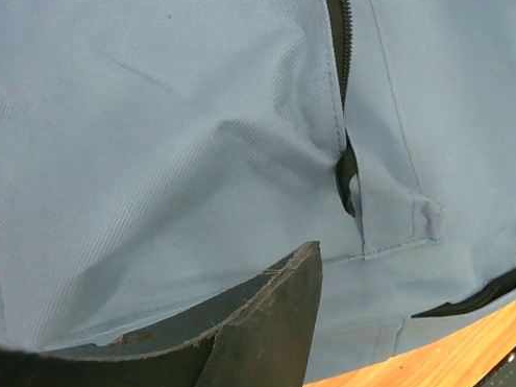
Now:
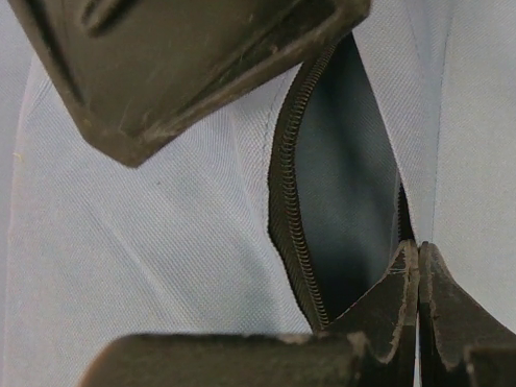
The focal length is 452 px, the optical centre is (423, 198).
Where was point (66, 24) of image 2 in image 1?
out of view
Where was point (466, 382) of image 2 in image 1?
on the gripper
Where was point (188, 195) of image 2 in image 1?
[202, 103]
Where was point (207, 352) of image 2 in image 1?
on the gripper
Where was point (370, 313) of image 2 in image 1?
on the gripper
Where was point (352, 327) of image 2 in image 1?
on the gripper
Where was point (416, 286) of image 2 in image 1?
on the gripper
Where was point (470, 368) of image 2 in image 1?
on the gripper
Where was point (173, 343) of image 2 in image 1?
on the gripper
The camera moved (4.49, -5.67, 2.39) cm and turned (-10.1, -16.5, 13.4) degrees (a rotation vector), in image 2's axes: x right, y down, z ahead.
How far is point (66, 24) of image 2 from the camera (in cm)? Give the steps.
In image 1: out of view, so can't triangulate
Depth ≈ 7.9 cm
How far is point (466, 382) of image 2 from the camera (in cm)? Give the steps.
In image 1: it moves with the camera, so can't triangulate
Depth ≈ 4.0 cm
